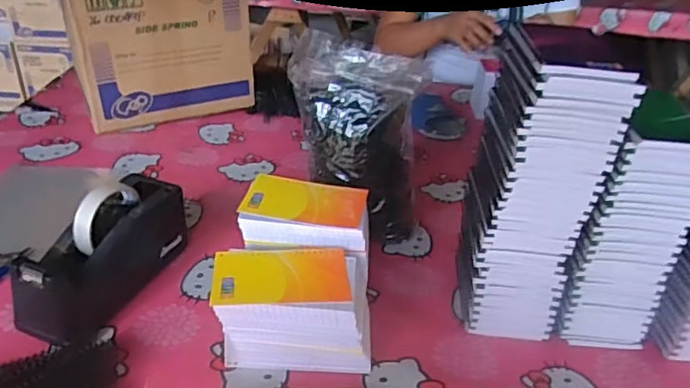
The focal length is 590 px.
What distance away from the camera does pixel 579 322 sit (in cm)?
63.3

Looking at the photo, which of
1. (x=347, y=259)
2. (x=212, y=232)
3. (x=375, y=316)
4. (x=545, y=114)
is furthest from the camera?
(x=212, y=232)

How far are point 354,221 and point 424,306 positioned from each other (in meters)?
0.15

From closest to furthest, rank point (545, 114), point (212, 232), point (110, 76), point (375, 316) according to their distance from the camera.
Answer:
point (545, 114)
point (375, 316)
point (212, 232)
point (110, 76)

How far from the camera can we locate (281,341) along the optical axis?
0.56m

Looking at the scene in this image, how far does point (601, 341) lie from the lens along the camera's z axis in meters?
0.65

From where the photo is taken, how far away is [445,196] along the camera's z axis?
0.90 m

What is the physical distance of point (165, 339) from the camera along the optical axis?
0.62 m

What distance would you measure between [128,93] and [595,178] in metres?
0.78

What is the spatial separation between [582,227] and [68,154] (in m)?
0.79

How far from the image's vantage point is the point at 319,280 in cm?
57.1

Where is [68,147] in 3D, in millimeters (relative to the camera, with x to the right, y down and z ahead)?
(-457, -76, 965)

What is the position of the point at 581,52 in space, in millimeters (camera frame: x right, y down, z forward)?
(935, -559, 2315)

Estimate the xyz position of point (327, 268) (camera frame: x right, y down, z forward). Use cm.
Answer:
(-1.8, 7.5, 58.8)

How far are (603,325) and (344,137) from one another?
35.1 cm

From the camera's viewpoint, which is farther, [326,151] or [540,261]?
[326,151]

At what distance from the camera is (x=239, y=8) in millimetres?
1011

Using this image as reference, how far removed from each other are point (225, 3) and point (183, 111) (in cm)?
20.7

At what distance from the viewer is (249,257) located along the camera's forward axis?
0.60 m

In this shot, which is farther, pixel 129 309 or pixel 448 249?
pixel 448 249

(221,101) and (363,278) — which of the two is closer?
(363,278)

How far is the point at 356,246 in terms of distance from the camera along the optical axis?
0.62 metres

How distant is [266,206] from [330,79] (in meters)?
0.17
